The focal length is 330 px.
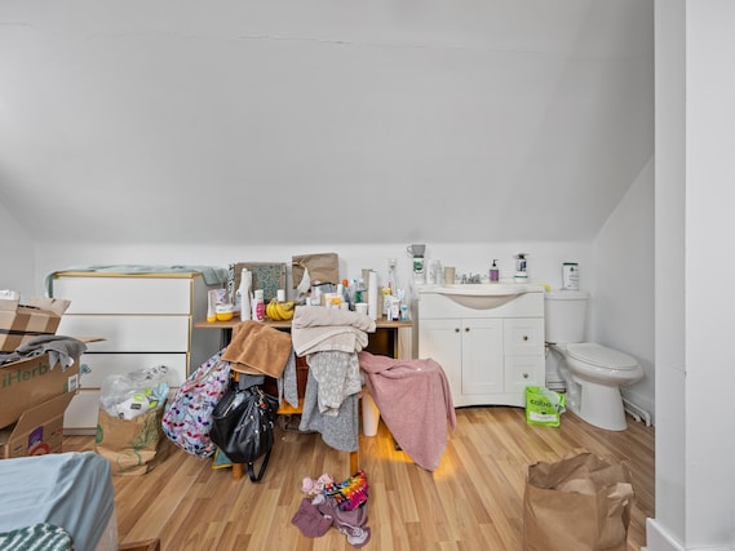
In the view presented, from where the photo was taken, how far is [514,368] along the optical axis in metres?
2.47

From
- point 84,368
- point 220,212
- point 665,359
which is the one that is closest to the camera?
point 665,359

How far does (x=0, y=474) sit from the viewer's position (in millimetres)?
878

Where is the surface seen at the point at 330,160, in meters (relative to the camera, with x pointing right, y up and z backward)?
(-0.25, 0.75, -2.15)

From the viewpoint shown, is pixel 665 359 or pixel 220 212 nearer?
pixel 665 359

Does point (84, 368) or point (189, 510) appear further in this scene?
point (84, 368)

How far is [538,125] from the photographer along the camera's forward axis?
2045 mm

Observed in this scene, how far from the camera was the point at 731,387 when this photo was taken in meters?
1.15

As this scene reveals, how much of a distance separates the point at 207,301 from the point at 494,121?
7.53ft

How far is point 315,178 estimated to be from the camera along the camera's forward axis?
88.2 inches

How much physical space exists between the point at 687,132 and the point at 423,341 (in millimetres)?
1736

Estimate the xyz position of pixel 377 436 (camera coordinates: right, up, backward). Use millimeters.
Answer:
(65, -1053, -2144)

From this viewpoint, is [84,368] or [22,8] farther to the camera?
[84,368]

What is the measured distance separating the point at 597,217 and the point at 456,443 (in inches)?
81.9

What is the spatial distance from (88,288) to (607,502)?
2.88 metres

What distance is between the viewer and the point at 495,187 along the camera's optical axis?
2369 mm

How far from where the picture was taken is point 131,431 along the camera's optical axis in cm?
175

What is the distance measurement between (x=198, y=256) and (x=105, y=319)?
76 cm

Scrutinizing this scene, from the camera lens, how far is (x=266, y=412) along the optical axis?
67.5 inches

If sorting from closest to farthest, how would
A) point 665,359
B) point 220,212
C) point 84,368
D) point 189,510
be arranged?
point 665,359 → point 189,510 → point 84,368 → point 220,212

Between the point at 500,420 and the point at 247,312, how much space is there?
1919 millimetres

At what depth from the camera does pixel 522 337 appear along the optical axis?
97.6 inches

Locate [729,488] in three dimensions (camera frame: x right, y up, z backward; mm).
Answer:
(1239, -731, -1150)
